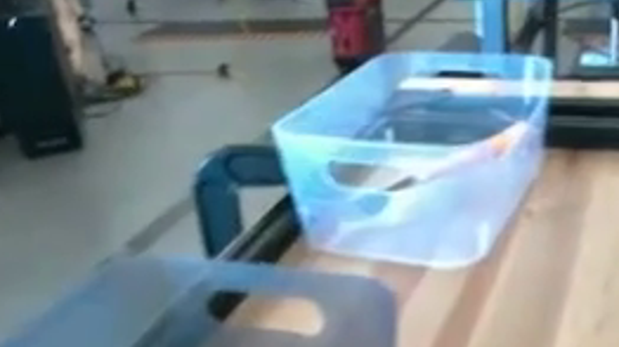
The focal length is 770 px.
Query: How far does the spot at pixel (124, 225) sit from the spot at pixel (202, 100)?
A: 9.1 ft
B: 4.6 ft
C: 17.8 ft
Result: B: 4.6 ft
Query: i need the depth for the spot at pixel (105, 201)
A: 1.0 ft
B: 2.1 ft
C: 9.8 ft
D: 4.5 ft
Result: C: 9.8 ft
Query: How far away does the spot at pixel (22, 187) sit from the point where this was shot?
A: 21.2 ft
B: 10.6 ft
C: 5.3 ft
Result: B: 10.6 ft
Query: distance camera the spot at pixel (416, 24)
A: 14.9 ft
B: 4.0 ft
C: 7.7 ft
D: 2.1 ft
Result: A: 14.9 ft
Query: Would the spot at pixel (124, 225) be more than 22 ft from the camera in this shot?
A: Yes
B: No
Result: B: No
